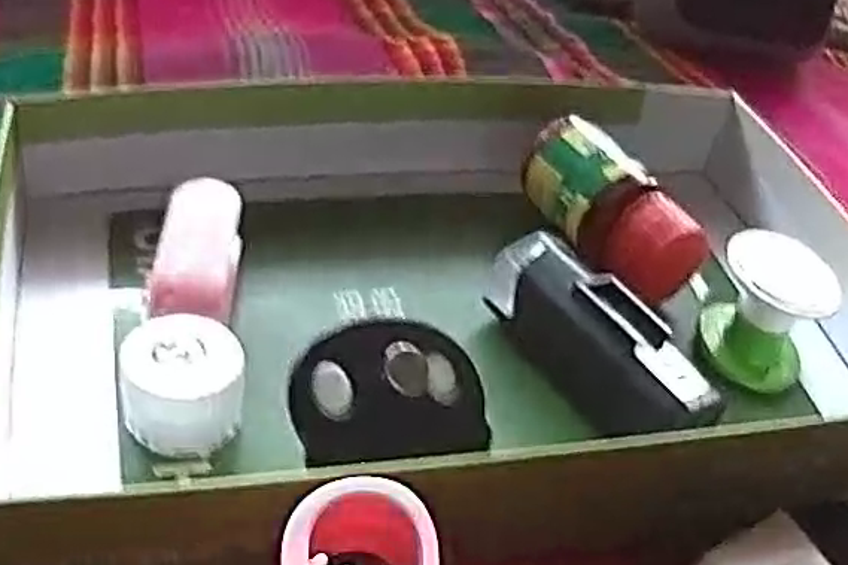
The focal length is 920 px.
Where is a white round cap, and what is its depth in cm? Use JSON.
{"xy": [179, 368], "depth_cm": 19.4}
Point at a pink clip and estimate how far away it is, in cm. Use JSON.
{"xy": [195, 261], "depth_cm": 21.3}
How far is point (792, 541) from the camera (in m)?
0.178
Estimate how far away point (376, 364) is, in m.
0.197
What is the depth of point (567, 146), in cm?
25.5
